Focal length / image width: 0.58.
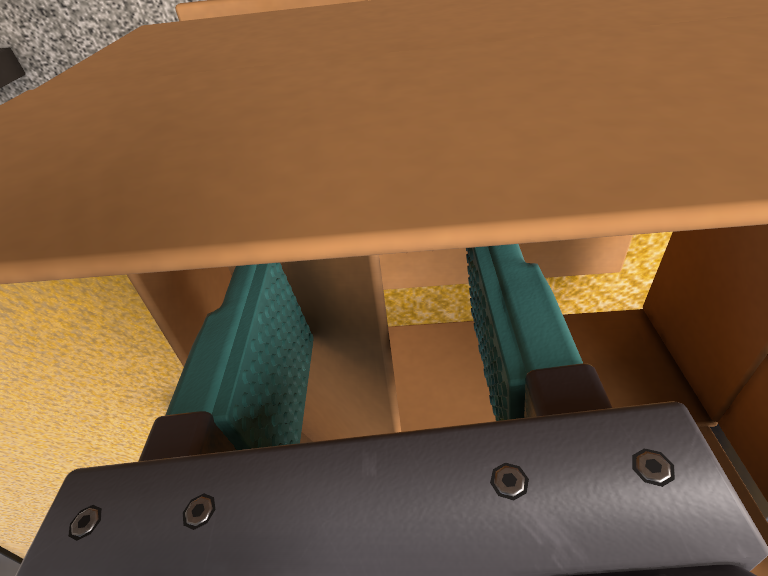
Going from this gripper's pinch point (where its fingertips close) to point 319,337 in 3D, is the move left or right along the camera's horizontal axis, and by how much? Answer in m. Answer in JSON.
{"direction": "left", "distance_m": 0.020}

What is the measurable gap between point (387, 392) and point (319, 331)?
0.029 meters

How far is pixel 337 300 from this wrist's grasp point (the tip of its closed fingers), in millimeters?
16

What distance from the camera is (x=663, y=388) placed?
23.4 centimetres

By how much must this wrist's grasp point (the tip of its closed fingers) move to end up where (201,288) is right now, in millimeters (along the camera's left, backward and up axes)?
(80, -69, -1)

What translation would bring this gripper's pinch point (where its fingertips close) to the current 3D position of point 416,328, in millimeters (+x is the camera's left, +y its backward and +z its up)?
(-21, -150, -26)

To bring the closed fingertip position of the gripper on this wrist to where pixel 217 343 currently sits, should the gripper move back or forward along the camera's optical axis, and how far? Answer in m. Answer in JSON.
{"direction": "back", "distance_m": 0.034}

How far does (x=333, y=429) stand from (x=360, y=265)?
0.366ft

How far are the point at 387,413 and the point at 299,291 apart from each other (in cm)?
4.7

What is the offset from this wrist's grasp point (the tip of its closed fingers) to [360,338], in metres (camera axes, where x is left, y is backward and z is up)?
(0.006, 0.006, -0.015)

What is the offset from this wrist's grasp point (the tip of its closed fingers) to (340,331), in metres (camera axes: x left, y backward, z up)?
(0.012, 0.000, -0.014)

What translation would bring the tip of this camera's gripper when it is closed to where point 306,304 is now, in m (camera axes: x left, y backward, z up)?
(0.022, -0.005, -0.006)

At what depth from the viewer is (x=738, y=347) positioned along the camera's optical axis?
196 millimetres

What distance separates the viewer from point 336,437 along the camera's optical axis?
7.72 inches

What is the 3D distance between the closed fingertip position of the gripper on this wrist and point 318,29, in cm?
8.1

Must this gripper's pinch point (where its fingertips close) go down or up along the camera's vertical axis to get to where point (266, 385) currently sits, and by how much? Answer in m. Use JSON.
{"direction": "down", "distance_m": 0.023}

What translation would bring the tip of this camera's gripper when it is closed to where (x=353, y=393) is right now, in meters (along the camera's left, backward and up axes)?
(0.009, -0.021, -0.037)

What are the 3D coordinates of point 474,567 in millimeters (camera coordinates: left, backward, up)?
(-11, -52, -32)

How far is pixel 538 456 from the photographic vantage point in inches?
2.37

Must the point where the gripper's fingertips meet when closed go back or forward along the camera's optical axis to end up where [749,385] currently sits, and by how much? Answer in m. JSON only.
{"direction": "forward", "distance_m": 0.062}
